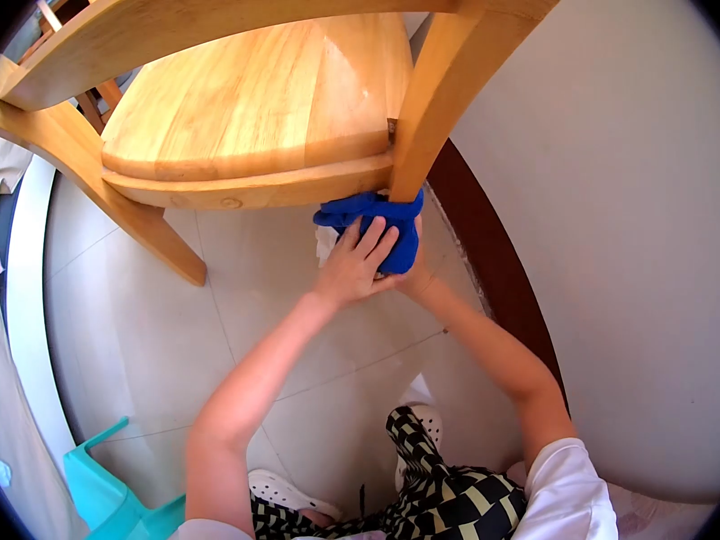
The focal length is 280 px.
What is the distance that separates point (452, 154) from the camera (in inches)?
22.40

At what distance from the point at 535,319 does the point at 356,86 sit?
53.2cm

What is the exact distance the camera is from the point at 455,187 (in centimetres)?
60.4

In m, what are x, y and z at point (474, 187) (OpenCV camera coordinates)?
(0.244, -0.177, 0.544)

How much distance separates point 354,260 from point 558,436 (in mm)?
333

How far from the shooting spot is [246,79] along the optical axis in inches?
9.55

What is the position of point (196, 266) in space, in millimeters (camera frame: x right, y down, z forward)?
(-357, -7, 531)

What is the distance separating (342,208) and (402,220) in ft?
0.216

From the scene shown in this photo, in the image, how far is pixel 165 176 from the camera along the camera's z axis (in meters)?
0.217

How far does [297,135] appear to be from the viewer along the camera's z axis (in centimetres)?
22.7

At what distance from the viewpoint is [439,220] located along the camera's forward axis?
0.683 metres

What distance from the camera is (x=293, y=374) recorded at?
68.6 cm

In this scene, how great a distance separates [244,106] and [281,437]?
0.628 m

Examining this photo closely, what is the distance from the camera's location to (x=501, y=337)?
329mm

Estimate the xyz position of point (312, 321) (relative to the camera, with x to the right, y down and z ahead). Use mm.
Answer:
(-59, 63, 336)

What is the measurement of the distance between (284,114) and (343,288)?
21.7 cm

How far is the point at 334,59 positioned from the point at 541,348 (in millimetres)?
634

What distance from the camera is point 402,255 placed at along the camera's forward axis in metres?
0.311
